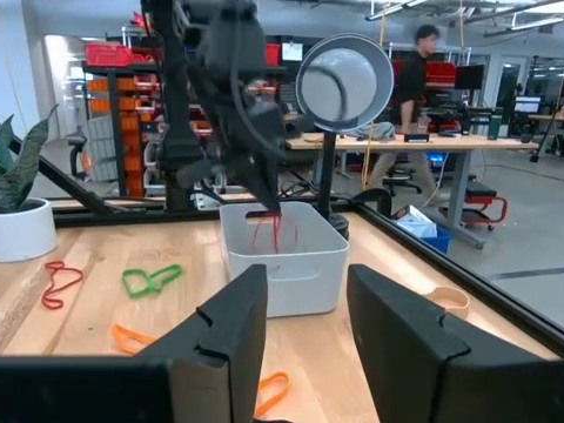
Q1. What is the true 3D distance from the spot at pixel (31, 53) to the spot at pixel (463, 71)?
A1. 16.0 feet

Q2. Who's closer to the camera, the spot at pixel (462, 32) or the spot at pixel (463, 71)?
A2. the spot at pixel (463, 71)

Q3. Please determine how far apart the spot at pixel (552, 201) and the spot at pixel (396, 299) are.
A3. 16.0 feet

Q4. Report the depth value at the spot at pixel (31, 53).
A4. 14.6 feet

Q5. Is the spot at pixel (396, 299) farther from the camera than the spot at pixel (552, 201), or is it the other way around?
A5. the spot at pixel (552, 201)

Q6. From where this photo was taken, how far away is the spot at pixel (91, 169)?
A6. 9.3 feet

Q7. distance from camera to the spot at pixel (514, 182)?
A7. 15.7 feet

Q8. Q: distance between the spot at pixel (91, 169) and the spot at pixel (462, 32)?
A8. 15.6 feet

